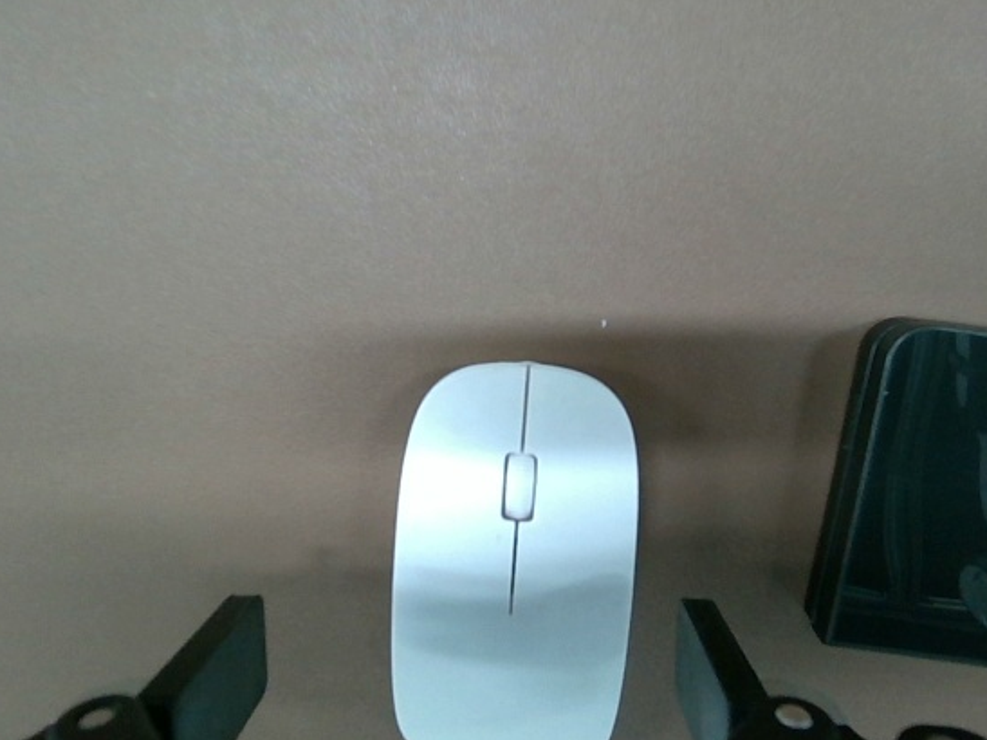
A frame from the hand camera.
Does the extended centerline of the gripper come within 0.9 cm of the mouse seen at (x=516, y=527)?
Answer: No.
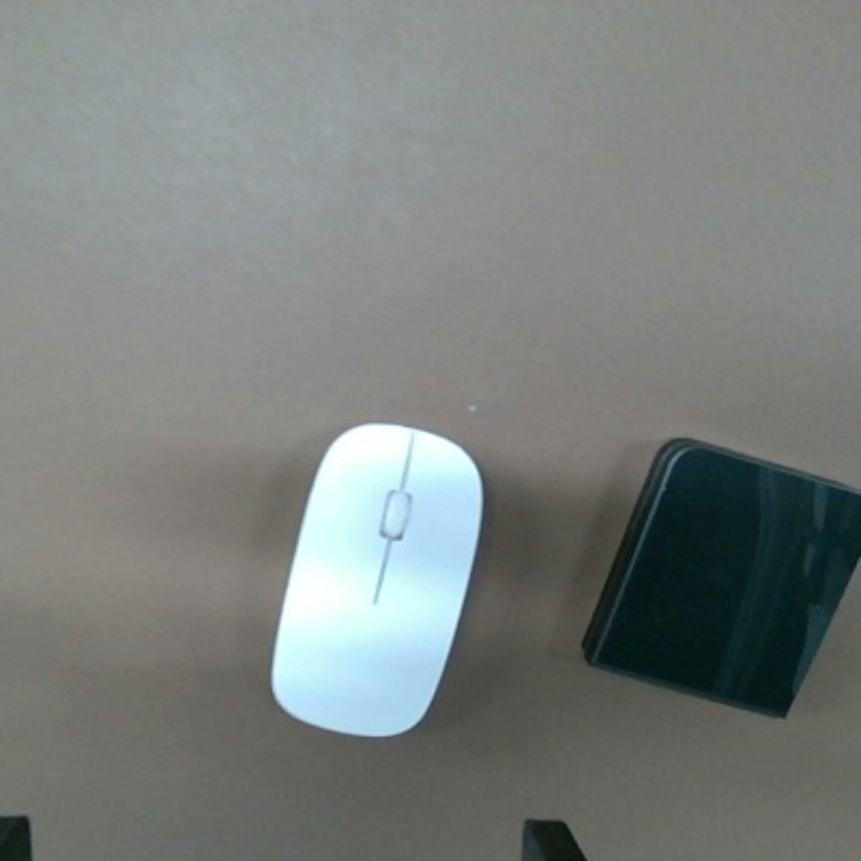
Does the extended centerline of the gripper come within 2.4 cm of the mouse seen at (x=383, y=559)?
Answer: No.
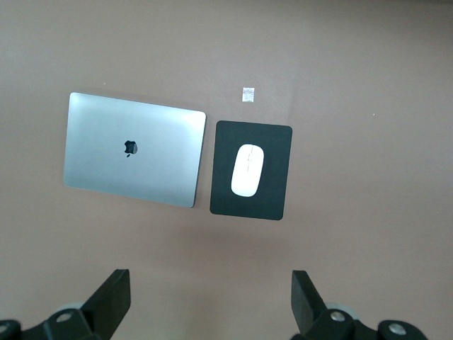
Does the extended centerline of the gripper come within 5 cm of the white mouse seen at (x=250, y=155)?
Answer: No.
